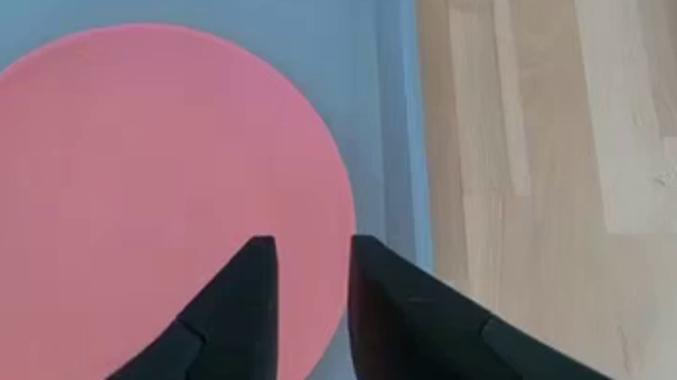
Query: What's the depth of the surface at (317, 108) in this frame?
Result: About 398 mm.
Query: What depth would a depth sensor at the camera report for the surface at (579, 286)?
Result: About 415 mm.
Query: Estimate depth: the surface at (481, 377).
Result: About 65 mm.
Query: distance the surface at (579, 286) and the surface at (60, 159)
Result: About 326 mm.
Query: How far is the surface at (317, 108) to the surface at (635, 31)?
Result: About 238 mm.
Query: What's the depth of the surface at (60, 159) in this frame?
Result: About 344 mm.
